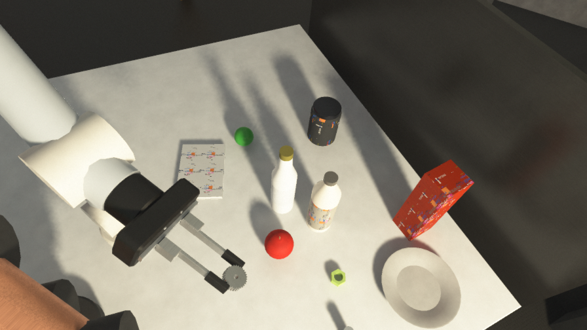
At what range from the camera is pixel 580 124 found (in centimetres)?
61.0

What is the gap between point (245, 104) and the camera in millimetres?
1107

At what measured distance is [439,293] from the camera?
79.9cm

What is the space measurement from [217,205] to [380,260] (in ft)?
1.42

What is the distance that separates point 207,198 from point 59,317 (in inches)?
18.92

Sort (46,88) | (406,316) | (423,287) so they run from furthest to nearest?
(423,287) > (406,316) > (46,88)

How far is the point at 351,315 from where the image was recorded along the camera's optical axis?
0.76m

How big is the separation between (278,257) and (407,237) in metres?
0.34

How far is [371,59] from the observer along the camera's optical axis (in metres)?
1.11

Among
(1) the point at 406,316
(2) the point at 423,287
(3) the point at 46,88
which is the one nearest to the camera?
(3) the point at 46,88

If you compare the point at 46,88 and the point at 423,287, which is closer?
the point at 46,88

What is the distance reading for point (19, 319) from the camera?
415 millimetres

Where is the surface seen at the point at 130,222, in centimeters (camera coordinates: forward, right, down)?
(42.6, -20.2, 7.1)

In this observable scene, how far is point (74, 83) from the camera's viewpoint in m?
1.11

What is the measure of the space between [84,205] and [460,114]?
885mm

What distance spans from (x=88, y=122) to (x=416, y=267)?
0.75 metres

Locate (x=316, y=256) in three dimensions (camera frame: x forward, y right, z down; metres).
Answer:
(0.833, 0.055, 0.224)

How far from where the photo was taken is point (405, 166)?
3.308 feet

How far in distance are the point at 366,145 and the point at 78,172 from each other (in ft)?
2.59

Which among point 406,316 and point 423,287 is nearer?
point 406,316

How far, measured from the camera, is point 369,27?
1063 mm

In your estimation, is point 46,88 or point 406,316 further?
point 406,316

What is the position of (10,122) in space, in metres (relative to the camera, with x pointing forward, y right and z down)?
(0.433, -0.358, -0.054)
